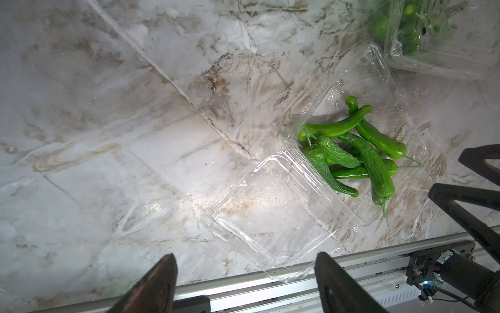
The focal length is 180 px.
How far ahead of the fingertips is the small green pepper near (337, 128), measured along the gripper's pointing direction in inches? Answer in JSON.
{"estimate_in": 6.2}
What's the image-vertical offset of the small green pepper near (337, 128) from the gripper's line in the wrist camera in inches? Answer in JSON. Count down as positive.
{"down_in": -0.9}
Are the gripper fingertips closer than 4 in to the container near (280, 215)? Answer in JSON.
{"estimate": false}
Sideways adjustment for the small green pepper near (337, 128) in inches? Answer in JSON. Use signs: + is right.
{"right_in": 4.6}
